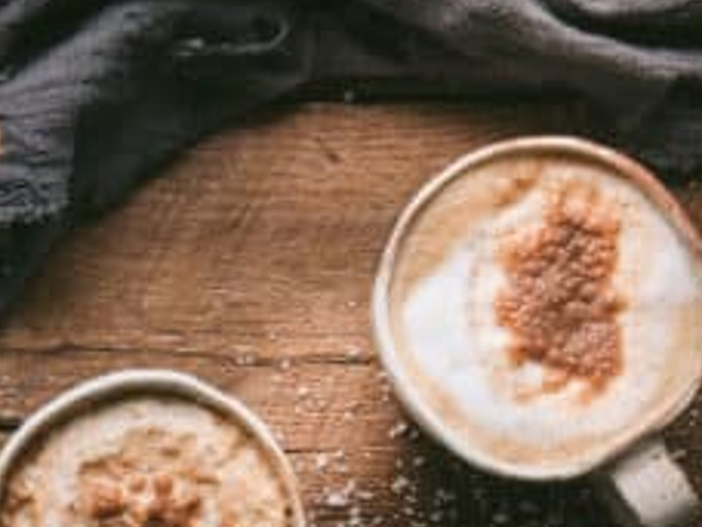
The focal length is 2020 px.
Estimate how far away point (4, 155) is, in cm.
58.2
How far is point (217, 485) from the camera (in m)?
0.555
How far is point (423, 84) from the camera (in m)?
0.598
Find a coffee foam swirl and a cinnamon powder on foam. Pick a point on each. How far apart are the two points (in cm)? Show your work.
Coffee foam swirl: at (546, 312), depth ≈ 55.9 cm
Cinnamon powder on foam: at (564, 291), depth ≈ 56.0 cm
Gap in the image plane ≈ 0.8 cm
Depth gap = 56.0 - 55.9 = 0.1 cm
Distance = √(gap in the image plane² + depth gap²) = √(0.8² + 0.1²) = 0.8 cm
